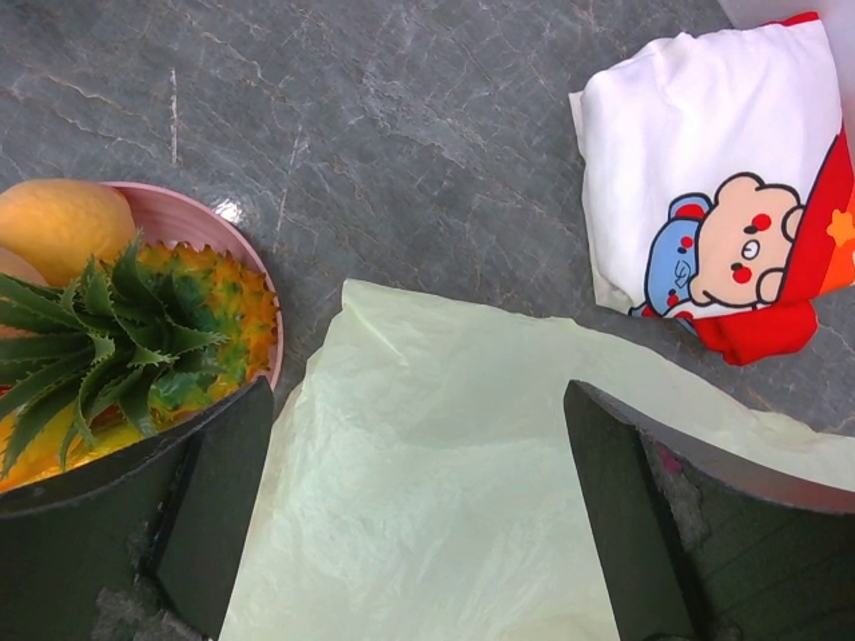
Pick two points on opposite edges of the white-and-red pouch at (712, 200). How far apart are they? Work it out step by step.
True span ≈ 22.2 cm
Edge pixels: (712, 34), (712, 349)
Apparent span = 349 - 34 = 315 px
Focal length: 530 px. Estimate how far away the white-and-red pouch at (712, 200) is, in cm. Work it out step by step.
Depth = focal length · true span / apparent span = 530 · 22.2 / 315 = 37.4 cm
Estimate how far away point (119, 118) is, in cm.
35.3
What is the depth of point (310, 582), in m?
0.24
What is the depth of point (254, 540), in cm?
24.9
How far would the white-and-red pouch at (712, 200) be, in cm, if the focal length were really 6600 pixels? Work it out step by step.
Depth = focal length · true span / apparent span = 6600 · 22.2 / 315 = 465.1 cm
